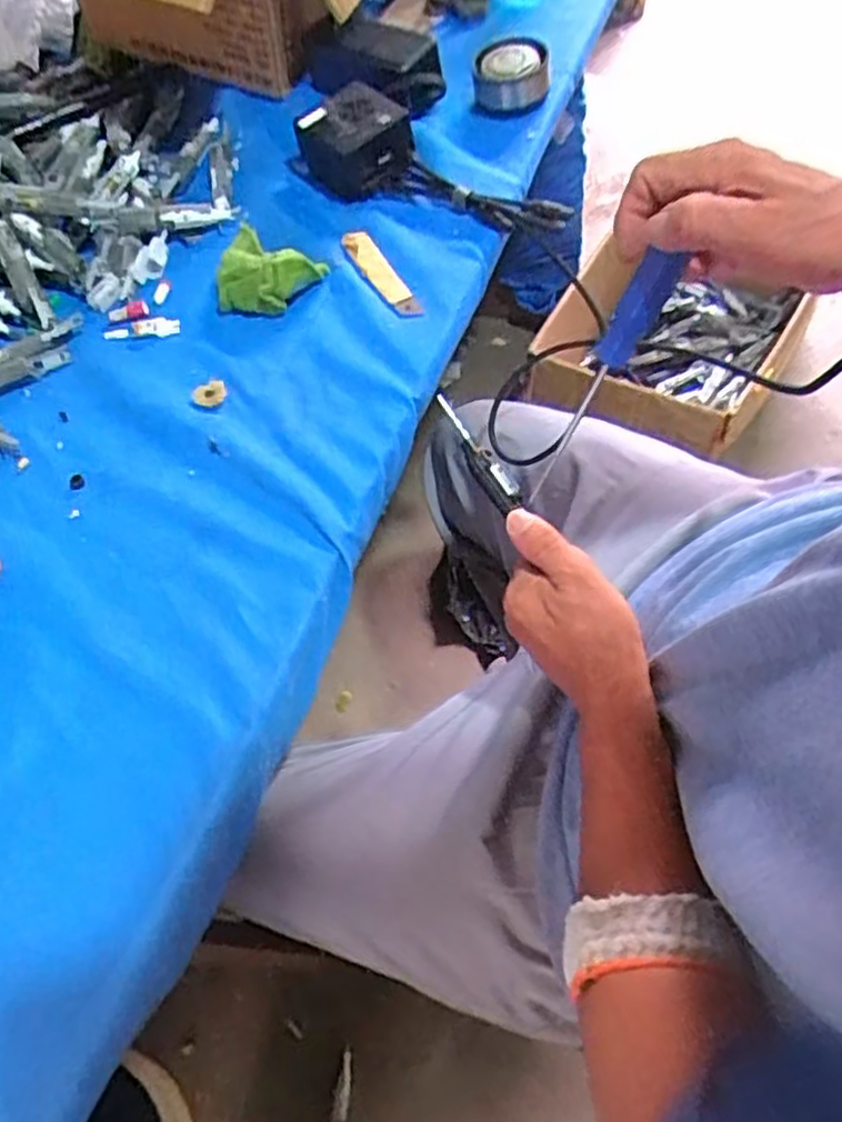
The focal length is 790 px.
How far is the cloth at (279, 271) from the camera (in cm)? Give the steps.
Endpoints: (233, 238), (320, 282)
Actual span ~ 7.9 cm
Span in the image = sqrt((320 - 233)**2 + (282 - 238)**2) = 97 px
Depth = focal length * actual span / span in the image = 790 * 7.9 / 97 = 64.3 cm
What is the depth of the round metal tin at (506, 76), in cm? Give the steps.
Endpoints: (511, 37), (511, 116)
Actual span ~ 7.1 cm
Span in the image = 116 - 37 = 79 px
Depth = focal length * actual span / span in the image = 790 * 7.1 / 79 = 71.0 cm
